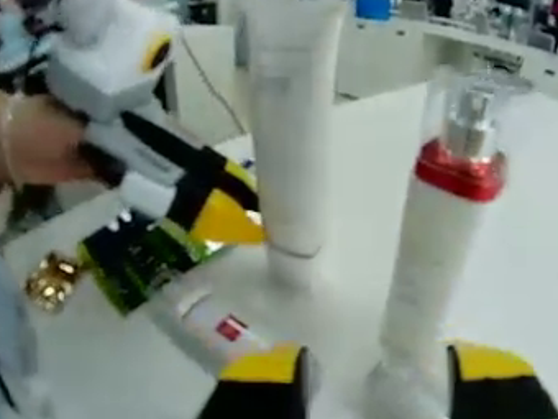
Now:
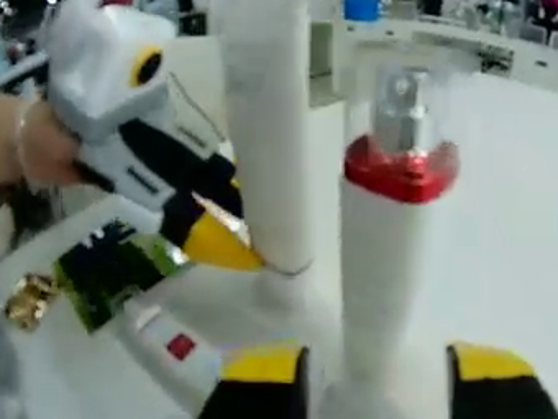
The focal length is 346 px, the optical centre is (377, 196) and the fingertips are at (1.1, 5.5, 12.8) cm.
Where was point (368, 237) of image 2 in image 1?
[427, 228]
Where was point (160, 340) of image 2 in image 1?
[208, 322]
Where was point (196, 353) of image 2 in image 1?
[247, 335]
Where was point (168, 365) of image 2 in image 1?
[215, 347]
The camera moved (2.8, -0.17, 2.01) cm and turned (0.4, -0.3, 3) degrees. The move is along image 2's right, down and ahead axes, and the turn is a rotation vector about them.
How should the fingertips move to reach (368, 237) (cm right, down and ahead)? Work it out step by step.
Match in image 1: (427, 228)
Lens distortion: small
Without the rotation = (427, 228) rotated by (-0.4, 0.3, -3) degrees = (431, 228)
Disparity in x = 431 − 368 = 63 px
Pixels from centre = 431 − 377 = 54 px
Depth = (focal length × move right − pixels from centre × move ahead) ÷ disparity = (346 × 2.8 − 54 × 2.01) ÷ 63 = (968.8 − 108.54) ÷ 63 = 860.26 ÷ 63 = 13.7 cm
Right of the camera = (x − centre x) × depth ÷ focal length = (368 − 377) × 13.7 ÷ 346 = -0.4 cm
Down from the camera = (y − centre y) × depth ÷ focal length = (237 − 196) × 13.7 ÷ 346 = 1.6 cm
From the fingertips = (right, down, depth) − fingertips = (-0.4, 1.6, 13.7) − (1.1, 5.5, 12.8) = (-1.5, -3.9, 0.9) cm
Would closing now pinch that exact spot? no
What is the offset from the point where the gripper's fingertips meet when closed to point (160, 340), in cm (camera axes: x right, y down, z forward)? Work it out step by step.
Match in image 1: (208, 322)
Lens distortion: too large to triangulate
Estimated depth ≈ 15.3 cm
Right of the camera ≈ -12.1 cm
Down from the camera ≈ 8.1 cm
From the fingertips = (right, down, depth) − fingertips = (-12.1, 8.1, 15.3) − (1.1, 5.5, 12.8) = (-13.2, 2.6, 2.5) cm
Would closing now pinch that exact spot? no
